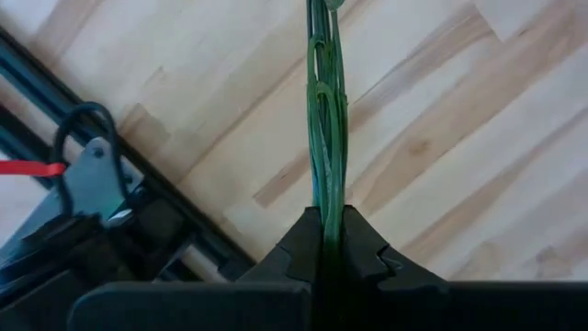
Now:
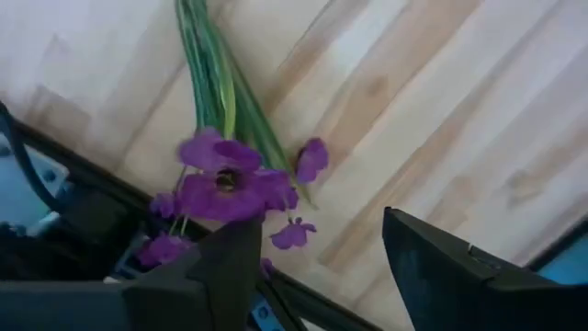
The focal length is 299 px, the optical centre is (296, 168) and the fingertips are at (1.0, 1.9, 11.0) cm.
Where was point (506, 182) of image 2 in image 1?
[535, 257]
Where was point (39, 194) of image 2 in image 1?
[119, 192]
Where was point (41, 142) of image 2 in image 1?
[127, 149]
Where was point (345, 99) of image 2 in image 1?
[389, 156]
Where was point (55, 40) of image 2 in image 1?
[160, 70]
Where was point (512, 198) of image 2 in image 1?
[539, 272]
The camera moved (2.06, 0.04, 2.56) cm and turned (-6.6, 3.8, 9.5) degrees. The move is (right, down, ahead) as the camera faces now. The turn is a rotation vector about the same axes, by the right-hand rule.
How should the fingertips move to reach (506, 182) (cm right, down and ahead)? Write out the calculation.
Same point in image 1: (535, 257)
Lens distortion: small
Corrected for the turn = (535, 257) rotated by (6.6, -3.8, -9.5) degrees = (508, 181)
Parallax in x = 508 - 506 = 2 px, too small to triangulate
Estimated depth ≈ 26.2 cm
Right of the camera ≈ 18.7 cm
Down from the camera ≈ 1.3 cm
From the fingertips = (right, down, depth) - fingertips = (18.7, 1.3, 26.2) - (1.0, 1.9, 11.0) = (17.7, -0.6, 15.2) cm
Between the fingers? no
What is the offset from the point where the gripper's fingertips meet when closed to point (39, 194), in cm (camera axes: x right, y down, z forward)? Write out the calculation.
Same point in image 1: (119, 192)
Lens distortion: small
Corrected for the turn = (119, 192) rotated by (6.6, -3.8, -9.5) degrees = (97, 189)
Parallax in x = 97 - 39 = 58 px
Pixels from centre = 97 - 296 = -199 px
Depth = (focal length · move right - pixels from centre · move ahead) / parallax = (299 · 2.06 - (-199) · 2.56) / 58 = (615.94 - (-509.44)) / 58 = 1125.38 / 58 = 19.4 cm
Right of the camera ≈ -16.9 cm
Down from the camera ≈ 1.7 cm
From the fingertips = (right, down, depth) - fingertips = (-16.9, 1.7, 19.4) - (1.0, 1.9, 11.0) = (-17.9, -0.2, 8.4) cm
Between the fingers? no
